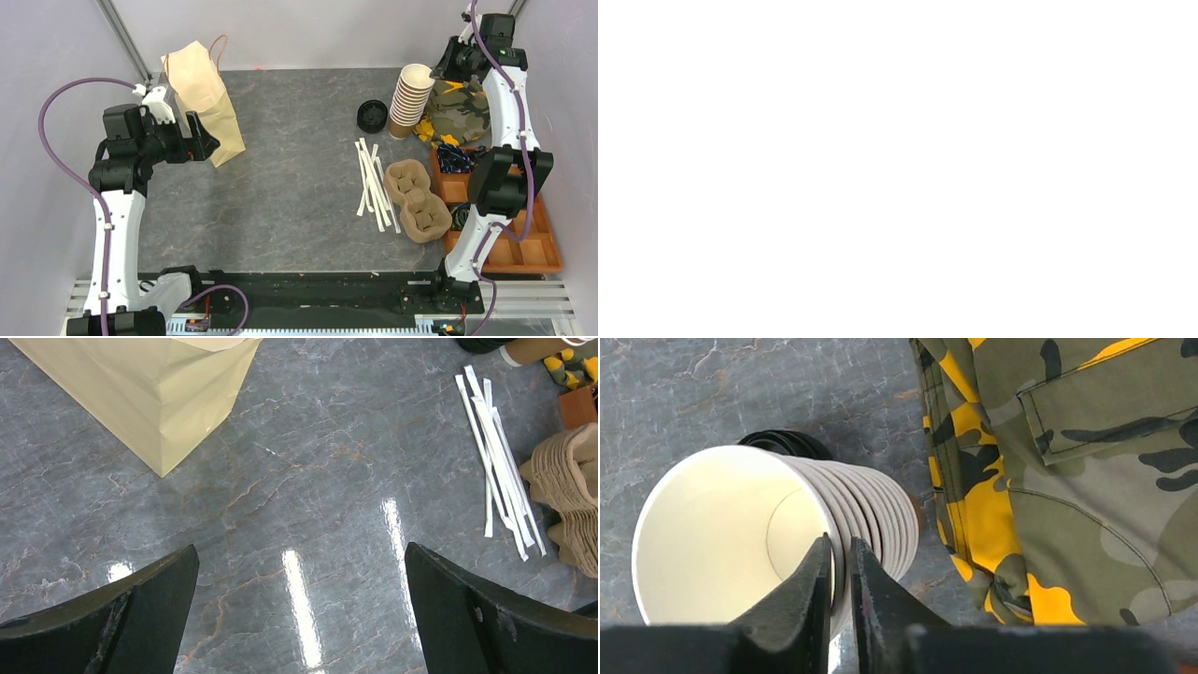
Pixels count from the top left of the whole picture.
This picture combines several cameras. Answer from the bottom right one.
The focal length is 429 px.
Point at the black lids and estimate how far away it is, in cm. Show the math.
Pixel: (786, 443)
Endpoints: (744, 437), (827, 448)
Size in pixels = √((827 − 744)² + (448 − 437)²) = 84 px
Actual size ≈ 7.2 cm
Depth = focal length × actual size ÷ size in pixels = 429 × 7.2 ÷ 84 = 36.8 cm
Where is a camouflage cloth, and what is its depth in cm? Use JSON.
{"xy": [1056, 410], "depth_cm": 29.2}
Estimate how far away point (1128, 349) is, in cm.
27.7
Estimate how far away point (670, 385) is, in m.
0.46
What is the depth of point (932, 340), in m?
0.33
